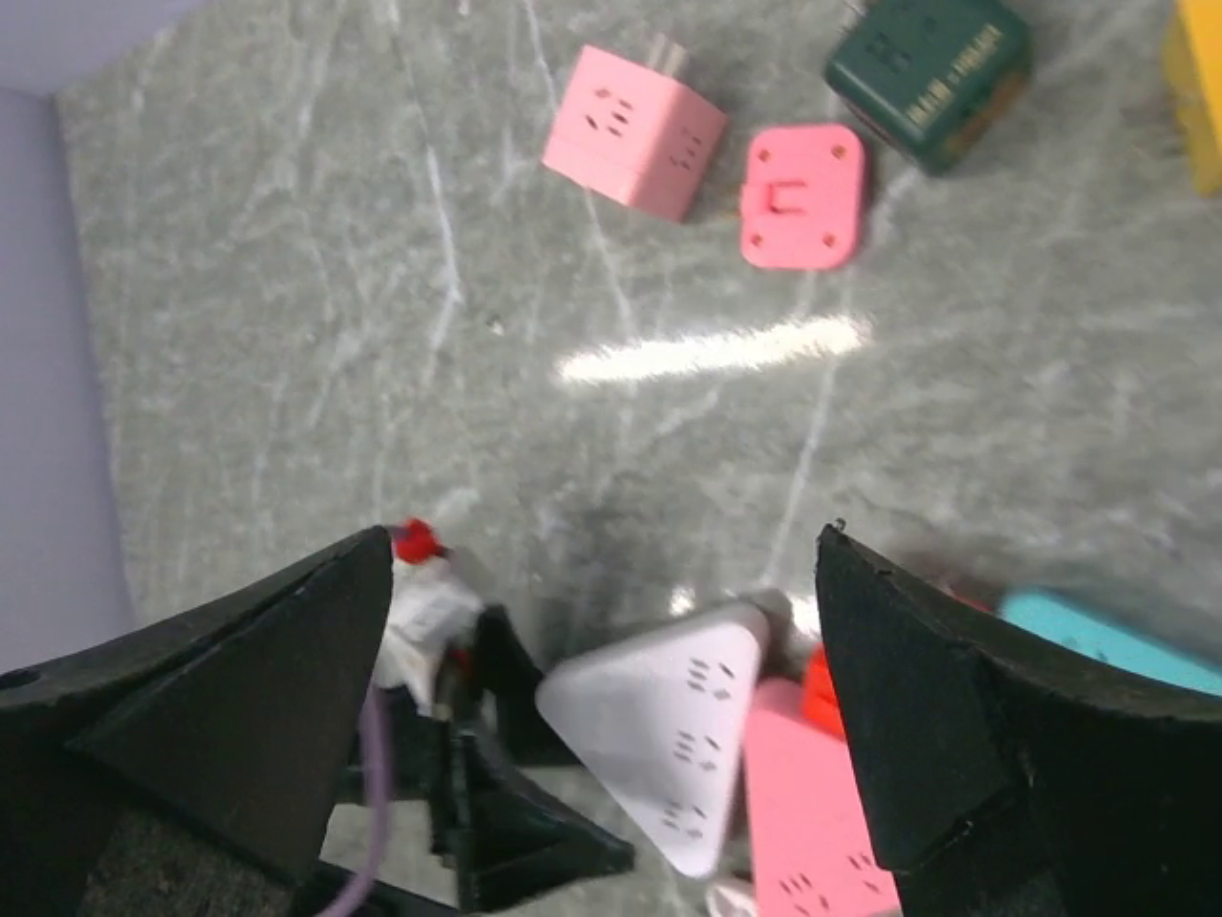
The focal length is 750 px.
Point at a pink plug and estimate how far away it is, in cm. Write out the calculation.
Position in the image: (634, 138)
Edges: (567, 88), (711, 150)
Size in the image = sqrt((711 - 567)**2 + (150 - 88)**2) = 157 px
Actual size ~ 7.6 cm
Distance = focal length * actual size / size in the image = 750 * 7.6 / 157 = 36.3 cm
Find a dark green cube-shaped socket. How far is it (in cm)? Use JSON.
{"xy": [927, 71], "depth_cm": 28.3}
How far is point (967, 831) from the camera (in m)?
0.081
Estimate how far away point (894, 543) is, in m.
0.364
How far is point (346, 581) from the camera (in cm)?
12.7
